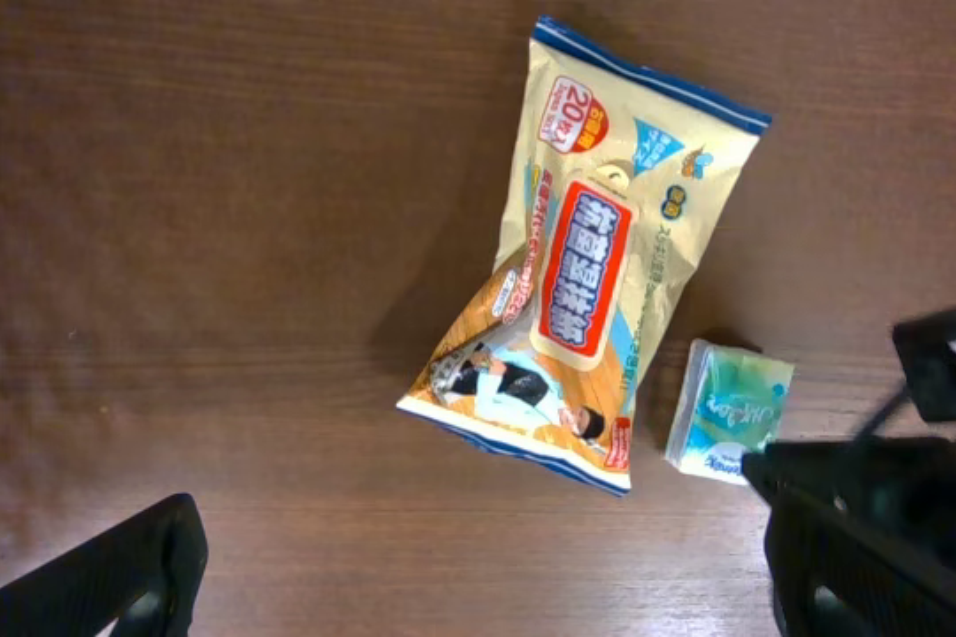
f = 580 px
Are my jaws positioned on the right of the snack packet at pixel (636, 142)?
1) Yes 2) No
2) No

If the snack packet at pixel (636, 142) were slid to the small packet at pixel (733, 390), which way would it move in the image, down or up?
1) up 2) down
2) down

As seen in the frame, on which horizontal side of the fingertips is the small packet at pixel (733, 390)?
1) right 2) left
1) right

